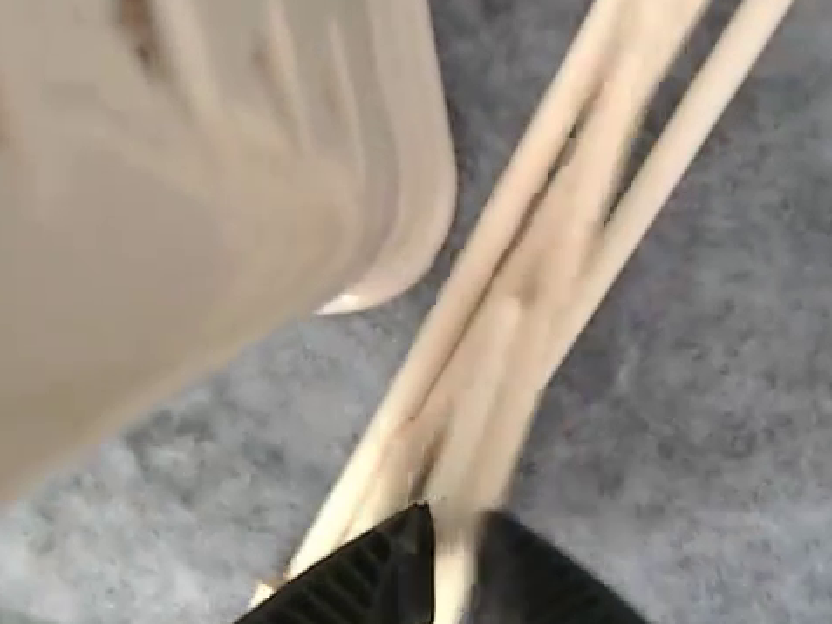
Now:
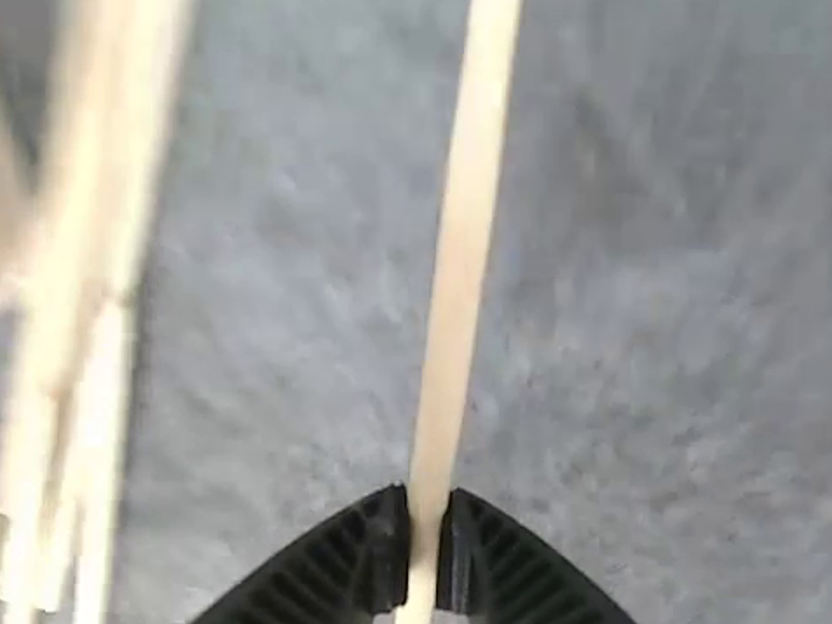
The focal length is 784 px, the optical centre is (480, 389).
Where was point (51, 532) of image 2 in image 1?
hidden
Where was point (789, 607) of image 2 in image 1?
out of view
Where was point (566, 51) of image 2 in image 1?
out of view
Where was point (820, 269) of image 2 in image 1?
out of view
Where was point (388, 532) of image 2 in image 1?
on the gripper
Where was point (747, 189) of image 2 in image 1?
out of view
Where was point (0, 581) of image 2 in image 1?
out of view
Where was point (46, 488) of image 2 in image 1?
hidden
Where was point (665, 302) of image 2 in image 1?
out of view
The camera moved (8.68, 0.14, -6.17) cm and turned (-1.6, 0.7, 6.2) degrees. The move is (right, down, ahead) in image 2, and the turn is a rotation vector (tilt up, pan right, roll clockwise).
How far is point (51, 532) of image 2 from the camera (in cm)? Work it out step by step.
Match in image 1: hidden, so can't triangulate
Depth ≈ 20.2 cm
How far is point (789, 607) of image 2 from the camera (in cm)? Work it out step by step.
Match in image 1: out of view, so can't triangulate
Depth ≈ 20.2 cm
